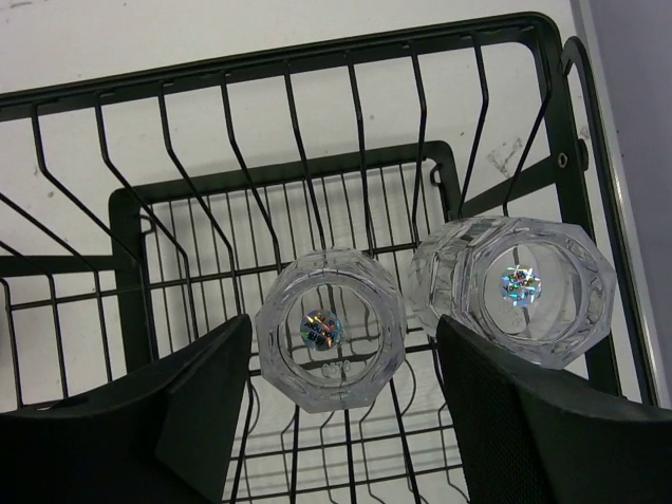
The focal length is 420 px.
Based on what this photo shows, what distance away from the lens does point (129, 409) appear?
2.65 inches

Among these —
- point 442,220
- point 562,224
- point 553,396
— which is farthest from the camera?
point 442,220

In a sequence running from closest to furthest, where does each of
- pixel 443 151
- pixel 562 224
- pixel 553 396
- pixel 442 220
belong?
pixel 553 396
pixel 562 224
pixel 443 151
pixel 442 220

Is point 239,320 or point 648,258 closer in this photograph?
point 239,320

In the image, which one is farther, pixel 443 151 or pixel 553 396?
pixel 443 151

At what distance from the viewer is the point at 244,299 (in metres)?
0.383

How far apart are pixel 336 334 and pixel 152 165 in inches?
13.63

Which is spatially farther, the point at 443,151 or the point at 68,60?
the point at 68,60

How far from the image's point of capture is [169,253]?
0.392 m

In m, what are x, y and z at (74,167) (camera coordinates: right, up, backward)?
(-0.255, 0.082, -0.407)

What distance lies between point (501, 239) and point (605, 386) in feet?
0.239

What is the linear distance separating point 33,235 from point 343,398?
410 millimetres

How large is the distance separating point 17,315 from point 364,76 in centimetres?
40.6

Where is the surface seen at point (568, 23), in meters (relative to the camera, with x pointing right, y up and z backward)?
(0.226, 0.222, -0.398)

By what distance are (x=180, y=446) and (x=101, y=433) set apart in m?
0.029

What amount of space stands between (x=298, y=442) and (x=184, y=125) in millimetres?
317

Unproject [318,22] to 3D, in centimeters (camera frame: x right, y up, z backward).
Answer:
(-1.7, 22.2, -40.3)

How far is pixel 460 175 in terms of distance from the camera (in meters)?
0.393

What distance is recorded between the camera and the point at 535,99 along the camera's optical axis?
0.393 meters

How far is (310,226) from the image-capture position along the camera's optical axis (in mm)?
386

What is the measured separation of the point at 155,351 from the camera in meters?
0.369

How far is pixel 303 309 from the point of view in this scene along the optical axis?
0.412 feet

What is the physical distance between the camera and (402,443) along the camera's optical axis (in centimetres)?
36.9
